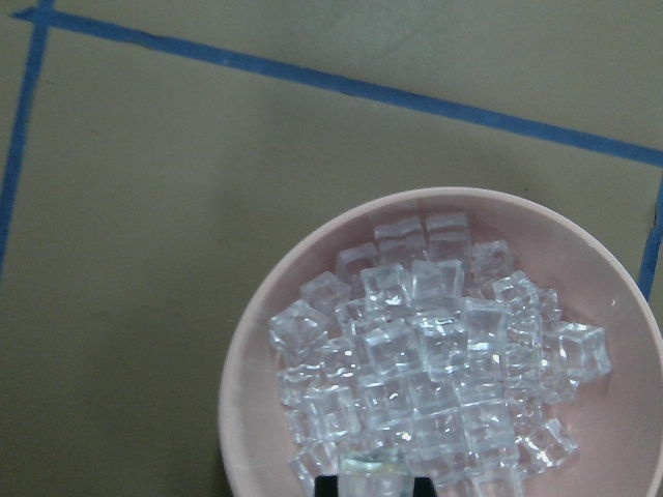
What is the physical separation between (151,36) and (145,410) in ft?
0.77

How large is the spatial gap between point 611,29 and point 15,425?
0.46 m

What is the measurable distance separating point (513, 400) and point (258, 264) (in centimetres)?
16.7

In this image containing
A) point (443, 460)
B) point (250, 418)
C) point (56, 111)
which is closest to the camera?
point (250, 418)

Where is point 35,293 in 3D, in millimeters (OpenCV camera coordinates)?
(-187, 29, 300)

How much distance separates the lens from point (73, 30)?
0.29 m

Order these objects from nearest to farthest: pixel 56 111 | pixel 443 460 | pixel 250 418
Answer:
pixel 250 418 → pixel 443 460 → pixel 56 111

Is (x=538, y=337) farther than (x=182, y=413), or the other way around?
(x=182, y=413)

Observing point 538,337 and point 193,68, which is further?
point 193,68

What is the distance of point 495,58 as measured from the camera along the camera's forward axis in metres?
0.30

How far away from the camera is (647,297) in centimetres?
31.3

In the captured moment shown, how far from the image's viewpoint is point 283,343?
0.830 ft

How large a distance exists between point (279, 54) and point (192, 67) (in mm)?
55

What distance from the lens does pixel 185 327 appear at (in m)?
0.30

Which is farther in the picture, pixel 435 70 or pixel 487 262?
pixel 435 70

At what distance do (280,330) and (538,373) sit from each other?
0.459ft

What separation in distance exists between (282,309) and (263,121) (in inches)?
4.84

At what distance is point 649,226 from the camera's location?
311mm

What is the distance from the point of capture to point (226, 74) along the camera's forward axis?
0.30 meters

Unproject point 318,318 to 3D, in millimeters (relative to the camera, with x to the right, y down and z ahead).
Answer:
(-8, 39, 258)

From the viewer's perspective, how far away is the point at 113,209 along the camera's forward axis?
0.30 m

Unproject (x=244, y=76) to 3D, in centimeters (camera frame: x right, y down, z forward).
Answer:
(-5.5, -10.7, 29.8)

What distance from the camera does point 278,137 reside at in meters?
0.30
